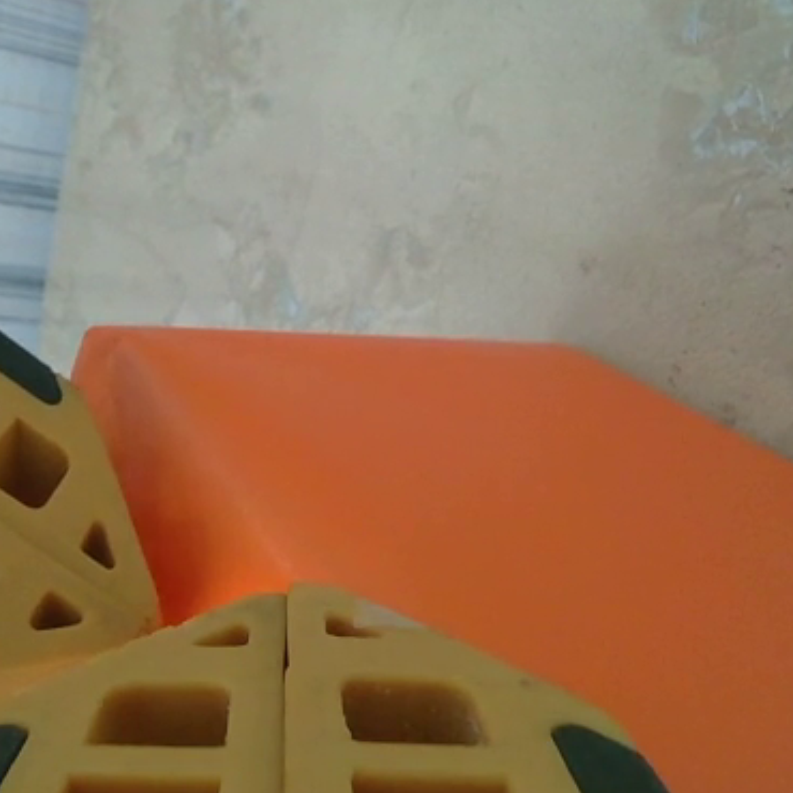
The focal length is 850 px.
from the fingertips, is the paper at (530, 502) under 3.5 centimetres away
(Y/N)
N
